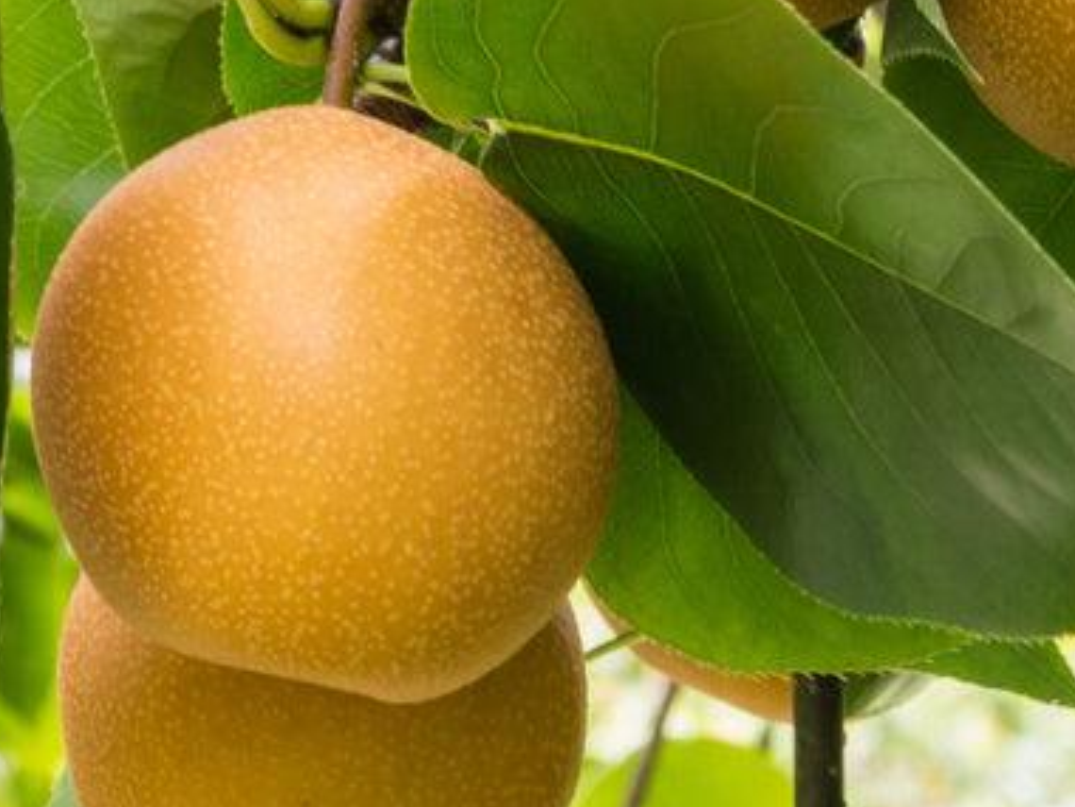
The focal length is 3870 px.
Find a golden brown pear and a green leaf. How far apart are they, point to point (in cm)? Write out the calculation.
Golden brown pear: at (323, 406), depth ≈ 50.8 cm
Green leaf: at (802, 273), depth ≈ 53.1 cm
Difference in the image plane ≈ 6.6 cm
Depth difference = 53.1 − 50.8 = 2.3 cm
Total distance = √(difference in the image plane² + depth difference²) = √(6.6² + 2.3²) = 7.0 cm
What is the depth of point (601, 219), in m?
0.559
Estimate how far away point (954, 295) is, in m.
0.509
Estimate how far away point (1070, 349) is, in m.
0.498
